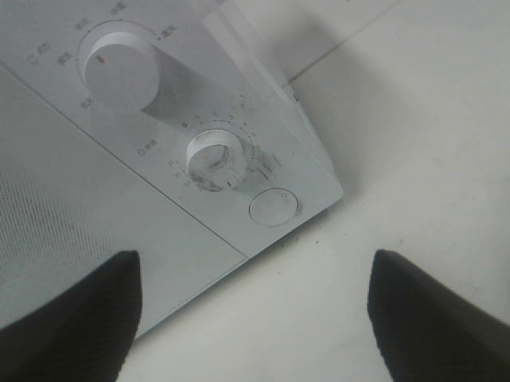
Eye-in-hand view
does the gripper need to shift right to line up with the dial seen at 217,166
=> No.
find the forward offset of the dial seen at 217,166 from the fingertips along the approach axis
Roughly is fine.
=> Approx. 12 cm.
Distance from the jaw tips to the round button seen at 273,207 along the approach axis? Roughly is fine.
=> The round button seen at 273,207 is 16 cm ahead.
Left of the end effector or right of it, where's the round button seen at 273,207?
=> Right, judging by the image.
